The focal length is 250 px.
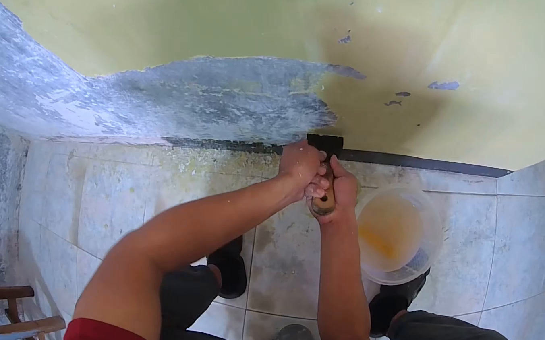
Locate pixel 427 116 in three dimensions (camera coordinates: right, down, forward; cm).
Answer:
(25.3, -8.5, 33.8)

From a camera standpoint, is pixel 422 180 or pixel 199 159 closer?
pixel 422 180

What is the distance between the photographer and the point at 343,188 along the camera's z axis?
374mm

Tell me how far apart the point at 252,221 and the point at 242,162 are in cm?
39.9

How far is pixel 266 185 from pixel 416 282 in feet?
1.64

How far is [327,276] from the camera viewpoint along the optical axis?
36.3cm

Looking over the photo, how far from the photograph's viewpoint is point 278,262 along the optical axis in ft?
2.11

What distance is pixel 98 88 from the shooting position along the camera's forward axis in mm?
363

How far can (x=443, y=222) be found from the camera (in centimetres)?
57.9

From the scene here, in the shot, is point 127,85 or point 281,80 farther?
point 127,85

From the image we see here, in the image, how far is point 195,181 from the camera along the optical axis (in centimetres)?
72.9

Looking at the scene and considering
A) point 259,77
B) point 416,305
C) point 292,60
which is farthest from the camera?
point 416,305

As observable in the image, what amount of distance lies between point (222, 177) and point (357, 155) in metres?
0.39

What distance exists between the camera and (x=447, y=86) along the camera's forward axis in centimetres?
24.6

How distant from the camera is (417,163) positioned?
59.5 cm

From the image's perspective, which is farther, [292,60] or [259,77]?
[259,77]

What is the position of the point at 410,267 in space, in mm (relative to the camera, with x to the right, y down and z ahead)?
(306, 219, 457)

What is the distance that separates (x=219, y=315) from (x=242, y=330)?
0.259 ft

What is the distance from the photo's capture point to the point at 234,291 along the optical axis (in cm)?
63.7

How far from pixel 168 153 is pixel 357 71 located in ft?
2.20

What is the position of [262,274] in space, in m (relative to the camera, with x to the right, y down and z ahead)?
(-0.028, 0.291, 0.647)

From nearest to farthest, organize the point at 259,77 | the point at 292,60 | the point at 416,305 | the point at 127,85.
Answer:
the point at 292,60 → the point at 259,77 → the point at 127,85 → the point at 416,305

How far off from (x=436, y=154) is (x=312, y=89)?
1.225 ft
